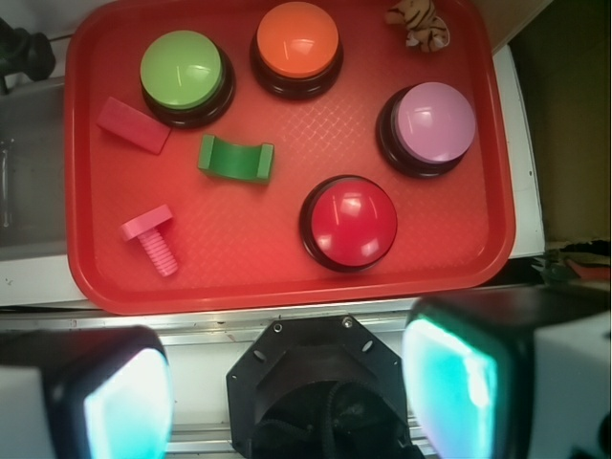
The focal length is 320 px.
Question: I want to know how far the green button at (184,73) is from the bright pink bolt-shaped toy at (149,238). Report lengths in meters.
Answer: Somewhere around 0.139 meters.

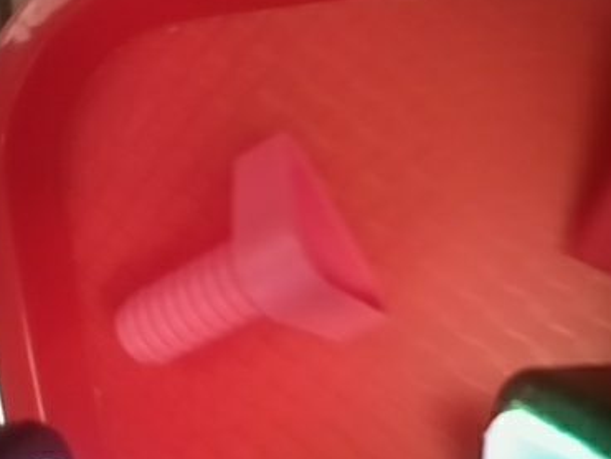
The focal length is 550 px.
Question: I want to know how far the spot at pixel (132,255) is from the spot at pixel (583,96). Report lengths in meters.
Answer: Somewhere around 0.122 meters.

